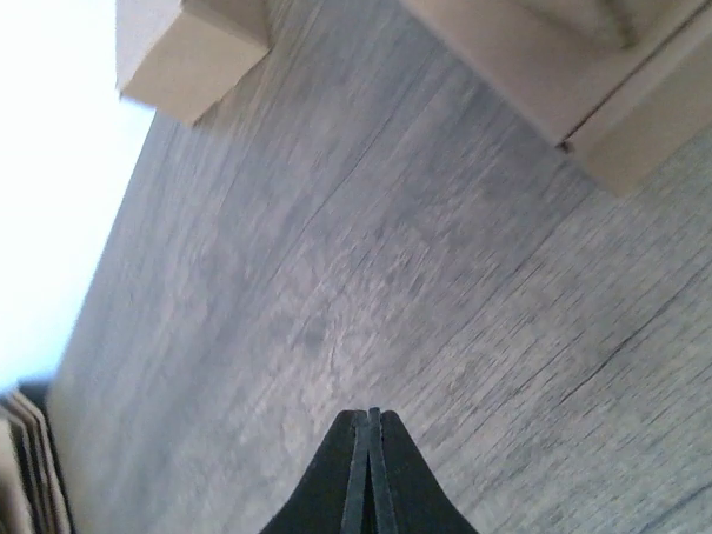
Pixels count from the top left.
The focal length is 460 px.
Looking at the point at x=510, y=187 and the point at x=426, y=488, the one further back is the point at x=510, y=187.
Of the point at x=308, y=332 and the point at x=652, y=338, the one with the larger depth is the point at x=308, y=332.
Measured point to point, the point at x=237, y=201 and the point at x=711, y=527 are 28.4 centimetres apart.
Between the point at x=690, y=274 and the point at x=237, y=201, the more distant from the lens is the point at x=237, y=201.
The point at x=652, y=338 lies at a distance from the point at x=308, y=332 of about 16.0 centimetres.
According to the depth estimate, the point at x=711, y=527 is 12.8 centimetres from the camera.
